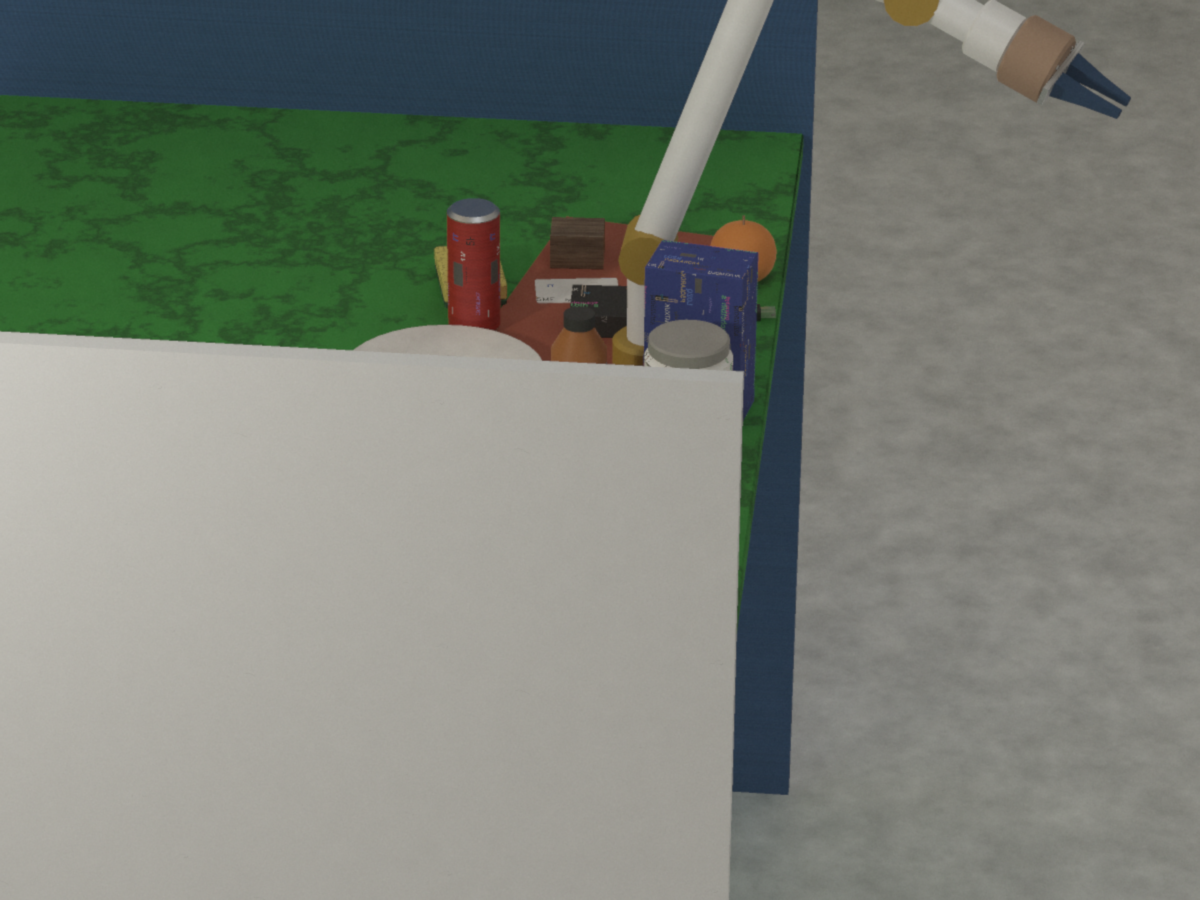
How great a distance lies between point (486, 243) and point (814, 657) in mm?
1367

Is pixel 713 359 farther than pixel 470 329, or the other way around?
pixel 470 329

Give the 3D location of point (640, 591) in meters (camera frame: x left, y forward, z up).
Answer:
(-0.034, 3.156, -0.118)

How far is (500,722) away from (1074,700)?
6.007ft

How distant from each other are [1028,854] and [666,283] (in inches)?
50.21

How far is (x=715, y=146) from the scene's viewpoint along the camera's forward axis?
13.981 feet

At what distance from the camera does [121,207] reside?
13.487ft

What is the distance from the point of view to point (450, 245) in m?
3.80

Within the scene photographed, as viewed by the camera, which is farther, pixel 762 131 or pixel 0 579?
pixel 762 131

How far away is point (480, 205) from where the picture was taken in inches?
149.76

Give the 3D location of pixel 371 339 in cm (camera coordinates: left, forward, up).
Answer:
(22.9, 380.4, 11.1)

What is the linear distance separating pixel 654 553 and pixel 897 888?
151.6 centimetres

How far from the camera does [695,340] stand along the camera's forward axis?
355.8 centimetres

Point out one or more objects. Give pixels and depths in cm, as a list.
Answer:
- can (474, 264): 380.0 cm

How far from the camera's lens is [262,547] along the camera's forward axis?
3174mm

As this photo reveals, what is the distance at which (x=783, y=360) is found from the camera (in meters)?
4.43

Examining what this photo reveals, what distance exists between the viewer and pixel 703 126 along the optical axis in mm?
3633
